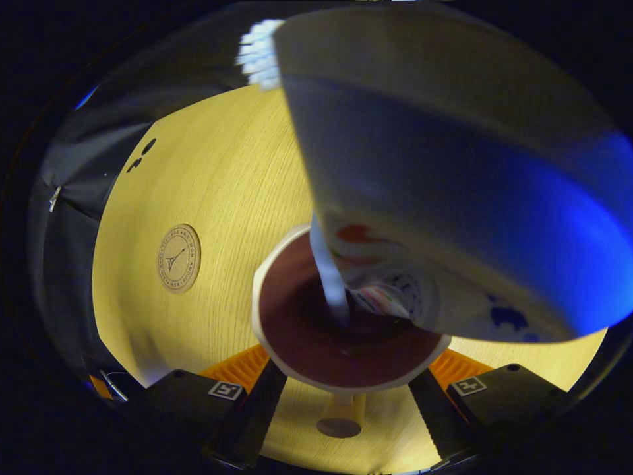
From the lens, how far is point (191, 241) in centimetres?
22.5

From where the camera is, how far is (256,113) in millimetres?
259

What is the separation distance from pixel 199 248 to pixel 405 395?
0.28 metres

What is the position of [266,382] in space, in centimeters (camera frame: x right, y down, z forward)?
(-2.7, 7.8, 7.8)

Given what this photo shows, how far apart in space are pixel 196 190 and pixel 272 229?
14.1 cm

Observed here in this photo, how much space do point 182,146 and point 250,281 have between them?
31.1 centimetres

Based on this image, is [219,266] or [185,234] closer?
[219,266]

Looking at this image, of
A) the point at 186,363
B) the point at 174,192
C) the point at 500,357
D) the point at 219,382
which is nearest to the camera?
the point at 219,382

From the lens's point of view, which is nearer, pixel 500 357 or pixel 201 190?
pixel 500 357

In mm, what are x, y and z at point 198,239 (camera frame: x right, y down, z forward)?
(-140, 2, 223)

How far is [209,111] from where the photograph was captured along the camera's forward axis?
305mm

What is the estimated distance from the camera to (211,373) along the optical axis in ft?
0.26

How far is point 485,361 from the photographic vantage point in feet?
0.38

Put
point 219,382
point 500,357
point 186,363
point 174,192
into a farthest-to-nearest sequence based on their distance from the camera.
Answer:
point 174,192, point 186,363, point 500,357, point 219,382

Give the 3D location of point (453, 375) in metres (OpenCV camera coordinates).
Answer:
(0.062, 0.073, 0.063)

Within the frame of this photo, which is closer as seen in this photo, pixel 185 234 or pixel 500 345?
pixel 500 345

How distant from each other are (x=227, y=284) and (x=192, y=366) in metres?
0.15

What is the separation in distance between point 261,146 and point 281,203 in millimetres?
99

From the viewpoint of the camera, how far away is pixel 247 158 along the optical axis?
234 mm

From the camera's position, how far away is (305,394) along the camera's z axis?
15.1 cm

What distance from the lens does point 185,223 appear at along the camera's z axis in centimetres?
23.6

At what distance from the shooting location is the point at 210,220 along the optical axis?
0.737ft

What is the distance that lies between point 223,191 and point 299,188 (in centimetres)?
9.7
